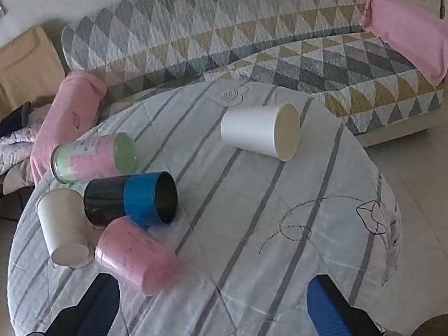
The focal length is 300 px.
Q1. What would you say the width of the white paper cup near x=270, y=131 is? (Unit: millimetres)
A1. ~58 millimetres

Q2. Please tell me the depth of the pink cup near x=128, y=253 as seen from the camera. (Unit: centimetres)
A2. ~28.9 centimetres

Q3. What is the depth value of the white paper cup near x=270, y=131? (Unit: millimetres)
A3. ~335 millimetres

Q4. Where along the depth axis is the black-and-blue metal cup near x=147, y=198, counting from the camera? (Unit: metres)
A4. ~0.328 metres

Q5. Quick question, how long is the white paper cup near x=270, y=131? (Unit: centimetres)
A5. ~10.3 centimetres

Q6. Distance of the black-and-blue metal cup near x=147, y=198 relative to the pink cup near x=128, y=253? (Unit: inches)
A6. ~2.7 inches

